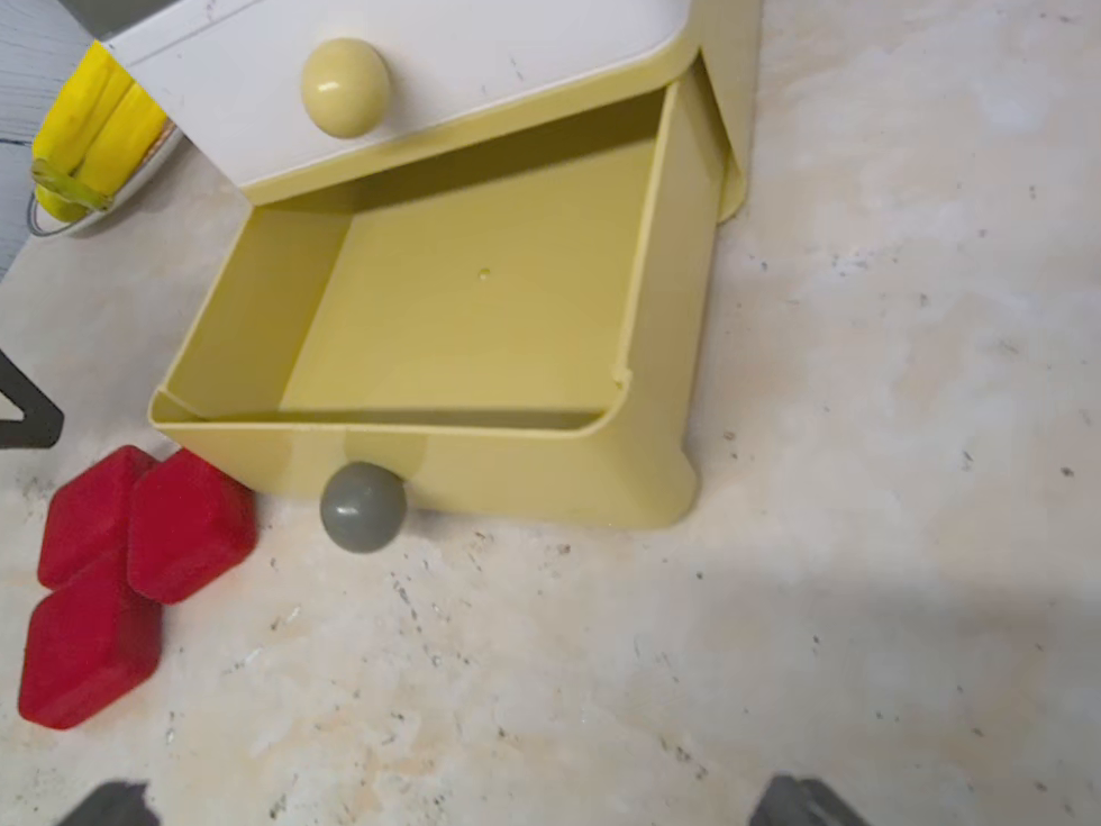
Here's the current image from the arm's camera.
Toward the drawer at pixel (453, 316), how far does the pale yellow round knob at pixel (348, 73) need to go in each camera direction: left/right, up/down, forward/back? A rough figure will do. Right: 32 mm; down: 67 mm; forward: 74 mm.
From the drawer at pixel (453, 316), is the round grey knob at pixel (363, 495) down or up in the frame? Down.
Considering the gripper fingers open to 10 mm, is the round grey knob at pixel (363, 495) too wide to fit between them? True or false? True.
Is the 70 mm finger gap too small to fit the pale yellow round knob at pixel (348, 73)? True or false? False.
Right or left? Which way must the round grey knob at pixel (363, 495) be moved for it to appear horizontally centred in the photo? Right.
